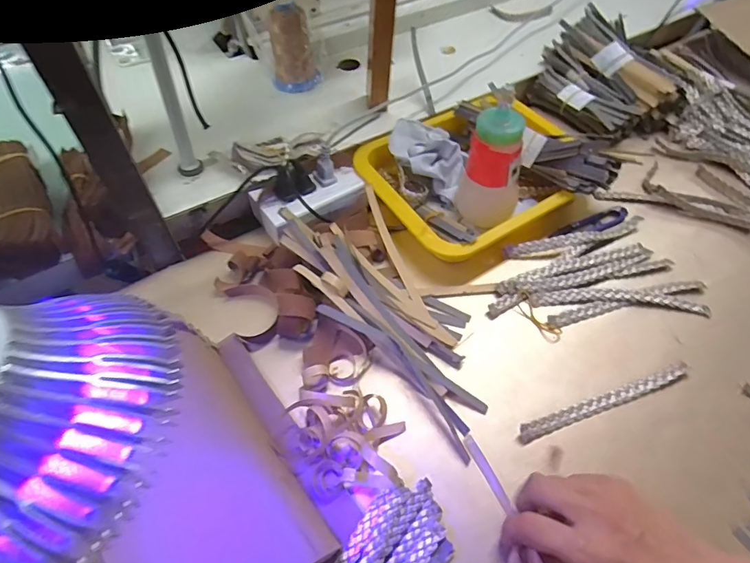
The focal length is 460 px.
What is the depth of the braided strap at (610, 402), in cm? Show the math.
Endpoints: (517, 437), (687, 370)
True size ≈ 15.6 cm
Size in the image = √((687 - 517)² + (437 - 370)²) = 183 px
Distance from the camera = focal length · true size / size in the image = 460 · 15.6 / 183 = 39.2 cm
